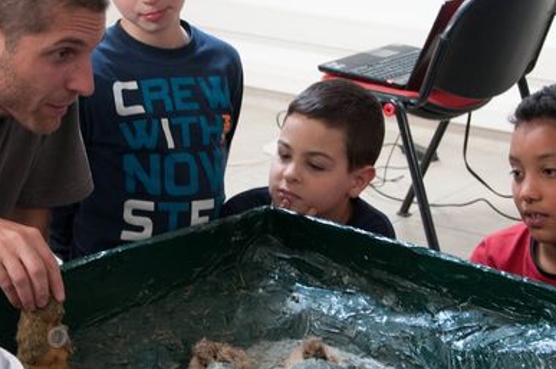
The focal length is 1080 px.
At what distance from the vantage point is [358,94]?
2.42 meters

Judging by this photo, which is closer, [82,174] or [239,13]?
[82,174]

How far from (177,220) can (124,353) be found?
457mm

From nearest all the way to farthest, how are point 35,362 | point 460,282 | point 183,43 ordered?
point 35,362
point 460,282
point 183,43

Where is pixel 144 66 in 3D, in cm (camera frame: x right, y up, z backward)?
(-27, 24, -221)

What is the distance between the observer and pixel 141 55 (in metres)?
2.22

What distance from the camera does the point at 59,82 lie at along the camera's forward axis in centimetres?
170

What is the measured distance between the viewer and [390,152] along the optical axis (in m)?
5.02

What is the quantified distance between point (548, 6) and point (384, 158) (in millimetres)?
1650

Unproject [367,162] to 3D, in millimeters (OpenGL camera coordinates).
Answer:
(191, 46, -2350)

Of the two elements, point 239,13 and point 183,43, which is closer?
point 183,43

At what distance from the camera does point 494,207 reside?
4.42 m

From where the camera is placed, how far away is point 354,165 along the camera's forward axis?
2.33 metres

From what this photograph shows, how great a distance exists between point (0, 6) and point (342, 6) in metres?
4.00

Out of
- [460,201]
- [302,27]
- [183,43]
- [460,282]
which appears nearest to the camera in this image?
[460,282]

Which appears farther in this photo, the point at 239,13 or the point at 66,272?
the point at 239,13

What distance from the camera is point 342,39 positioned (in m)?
5.53

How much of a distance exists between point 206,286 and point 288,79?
377 centimetres

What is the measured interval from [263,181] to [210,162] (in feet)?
7.49

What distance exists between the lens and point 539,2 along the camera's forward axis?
3377mm

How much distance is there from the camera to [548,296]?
1831mm

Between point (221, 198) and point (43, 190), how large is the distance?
0.45m

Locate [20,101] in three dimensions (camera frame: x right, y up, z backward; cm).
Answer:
(-41, 13, -170)
